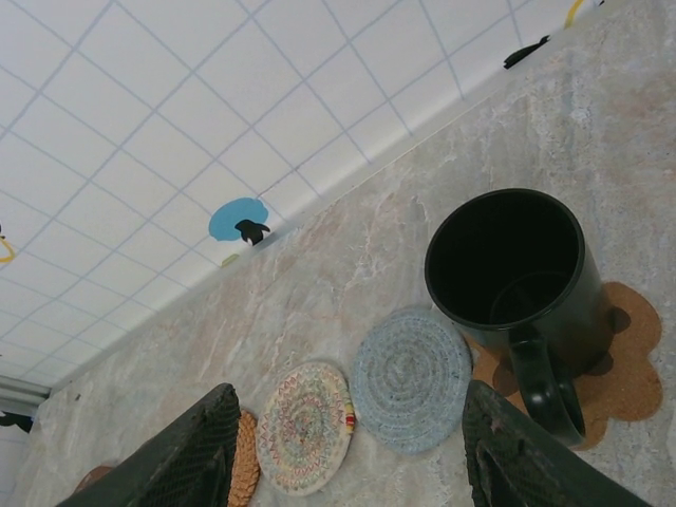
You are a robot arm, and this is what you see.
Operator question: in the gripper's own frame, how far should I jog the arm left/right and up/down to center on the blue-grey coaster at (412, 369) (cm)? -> right: 4.9; down: 14.4
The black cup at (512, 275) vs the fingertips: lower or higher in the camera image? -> higher
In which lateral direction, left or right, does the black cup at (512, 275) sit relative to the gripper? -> right
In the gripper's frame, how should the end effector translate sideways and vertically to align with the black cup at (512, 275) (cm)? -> right: 11.4; down: 6.5
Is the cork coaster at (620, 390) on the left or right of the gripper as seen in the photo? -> right
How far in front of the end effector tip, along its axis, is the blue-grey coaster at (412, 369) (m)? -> 0.175
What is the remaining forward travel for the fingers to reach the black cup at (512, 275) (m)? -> 0.181
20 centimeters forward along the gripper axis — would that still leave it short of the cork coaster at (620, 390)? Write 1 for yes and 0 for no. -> 0
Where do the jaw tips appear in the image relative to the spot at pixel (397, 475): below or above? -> above
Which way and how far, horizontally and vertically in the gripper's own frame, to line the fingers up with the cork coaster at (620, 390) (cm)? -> right: 15.4; down: 9.7
